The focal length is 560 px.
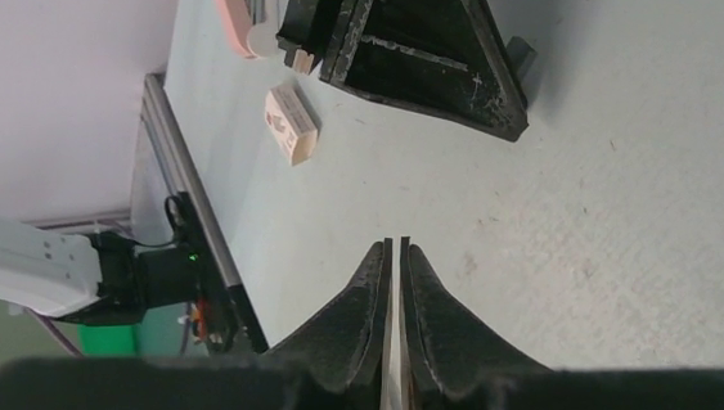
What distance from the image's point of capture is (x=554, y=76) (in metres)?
0.229

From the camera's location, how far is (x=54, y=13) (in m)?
0.669

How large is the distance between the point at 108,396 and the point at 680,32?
0.208 meters

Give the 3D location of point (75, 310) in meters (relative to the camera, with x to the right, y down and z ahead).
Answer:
(-0.266, 0.098, 0.536)

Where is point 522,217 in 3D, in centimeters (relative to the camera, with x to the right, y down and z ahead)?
(7.4, 0.6, 25.1)

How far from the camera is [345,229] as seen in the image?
0.384 m

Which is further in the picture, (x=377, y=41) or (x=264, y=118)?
(x=264, y=118)

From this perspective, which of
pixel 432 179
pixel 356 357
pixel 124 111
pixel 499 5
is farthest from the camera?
pixel 124 111

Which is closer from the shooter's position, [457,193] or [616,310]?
[616,310]

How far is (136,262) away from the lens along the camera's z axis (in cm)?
59.7

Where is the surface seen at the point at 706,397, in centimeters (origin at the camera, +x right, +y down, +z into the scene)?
(2.0, 1.1, 3.1)

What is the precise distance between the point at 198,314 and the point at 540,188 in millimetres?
491

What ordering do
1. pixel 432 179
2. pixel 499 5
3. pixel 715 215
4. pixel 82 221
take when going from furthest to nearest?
pixel 82 221, pixel 432 179, pixel 499 5, pixel 715 215

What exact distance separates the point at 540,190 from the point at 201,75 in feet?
1.486

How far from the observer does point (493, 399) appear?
0.034m

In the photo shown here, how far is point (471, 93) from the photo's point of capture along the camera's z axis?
221 mm

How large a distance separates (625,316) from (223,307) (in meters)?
0.453

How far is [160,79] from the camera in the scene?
0.791 m

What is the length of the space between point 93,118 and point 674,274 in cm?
79.5

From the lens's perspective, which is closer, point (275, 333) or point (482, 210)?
point (482, 210)

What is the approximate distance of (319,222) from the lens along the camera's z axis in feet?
1.356

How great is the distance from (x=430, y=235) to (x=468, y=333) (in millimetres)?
225

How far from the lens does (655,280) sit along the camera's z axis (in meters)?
0.201
